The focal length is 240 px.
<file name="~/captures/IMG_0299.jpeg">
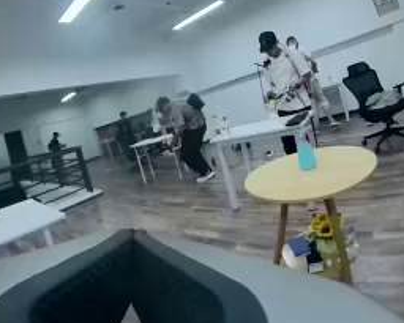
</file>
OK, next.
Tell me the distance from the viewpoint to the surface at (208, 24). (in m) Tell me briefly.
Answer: Somewhere near 6.13 m.
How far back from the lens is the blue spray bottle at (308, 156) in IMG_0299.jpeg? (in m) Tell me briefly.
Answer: 1.24 m or so.
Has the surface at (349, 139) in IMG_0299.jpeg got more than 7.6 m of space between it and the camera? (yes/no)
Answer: No.
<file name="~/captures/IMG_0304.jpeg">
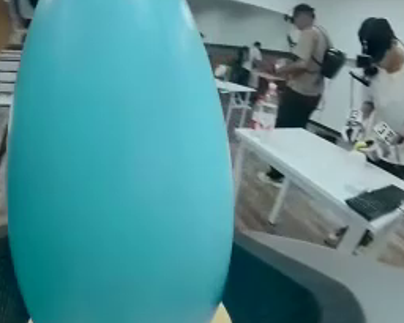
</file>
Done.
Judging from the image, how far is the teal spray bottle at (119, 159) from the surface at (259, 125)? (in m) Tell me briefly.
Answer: Roughly 1.42 m in a straight line.
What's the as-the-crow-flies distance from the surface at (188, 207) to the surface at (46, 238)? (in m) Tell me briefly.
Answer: Straight line: 0.06 m.
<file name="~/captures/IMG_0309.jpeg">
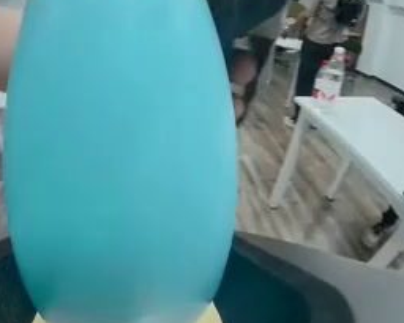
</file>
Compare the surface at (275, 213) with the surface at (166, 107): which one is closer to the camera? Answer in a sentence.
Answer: The surface at (166, 107) is nearer the lens.
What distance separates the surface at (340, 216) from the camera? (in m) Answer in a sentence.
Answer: It's roughly 1.83 m from the lens.
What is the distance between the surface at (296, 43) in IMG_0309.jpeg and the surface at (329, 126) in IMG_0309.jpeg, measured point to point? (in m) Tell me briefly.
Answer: ~2.45 m
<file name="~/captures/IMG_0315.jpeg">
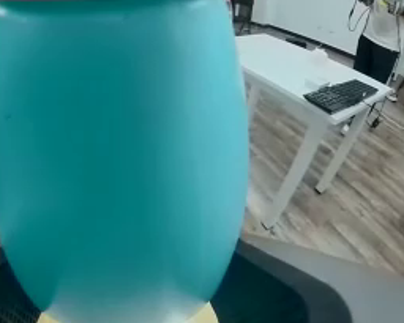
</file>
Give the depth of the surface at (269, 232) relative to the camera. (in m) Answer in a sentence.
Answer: Its depth is about 1.48 m.
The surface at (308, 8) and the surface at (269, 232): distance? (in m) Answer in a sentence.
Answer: They're about 5.07 m apart.
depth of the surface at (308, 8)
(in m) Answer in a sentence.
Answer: The surface at (308, 8) sits about 4.51 m away.
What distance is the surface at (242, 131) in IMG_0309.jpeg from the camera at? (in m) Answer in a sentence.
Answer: It's about 2.71 m away.
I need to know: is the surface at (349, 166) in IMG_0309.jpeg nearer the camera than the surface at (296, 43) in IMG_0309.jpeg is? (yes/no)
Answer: Yes.
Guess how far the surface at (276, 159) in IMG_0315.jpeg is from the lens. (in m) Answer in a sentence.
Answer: The surface at (276, 159) in IMG_0315.jpeg sits about 1.94 m away.
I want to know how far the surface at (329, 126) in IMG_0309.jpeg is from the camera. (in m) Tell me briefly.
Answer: Roughly 1.14 m.
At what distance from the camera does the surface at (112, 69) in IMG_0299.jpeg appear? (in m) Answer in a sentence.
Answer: The camera is 5.05 m from the surface at (112, 69) in IMG_0299.jpeg.
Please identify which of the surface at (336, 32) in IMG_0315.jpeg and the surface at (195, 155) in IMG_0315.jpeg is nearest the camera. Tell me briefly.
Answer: The surface at (195, 155) in IMG_0315.jpeg, I think.
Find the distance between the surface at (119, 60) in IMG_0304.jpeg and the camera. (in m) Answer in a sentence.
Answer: It's roughly 0.07 m from the lens.
